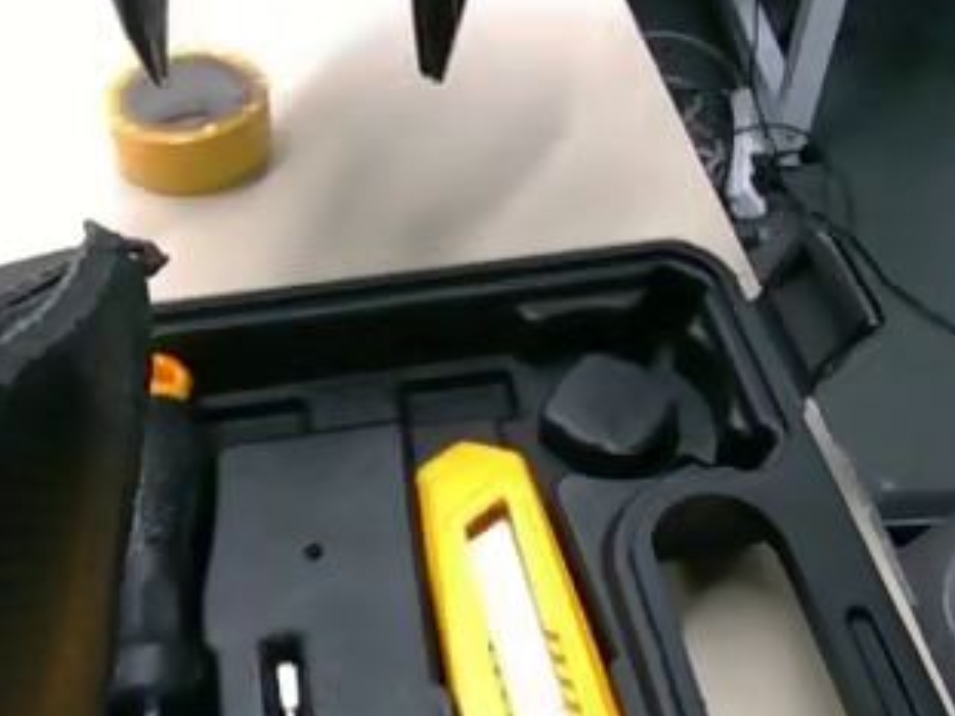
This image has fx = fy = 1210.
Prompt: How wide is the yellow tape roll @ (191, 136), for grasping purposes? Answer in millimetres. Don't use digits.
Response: forty-seven millimetres

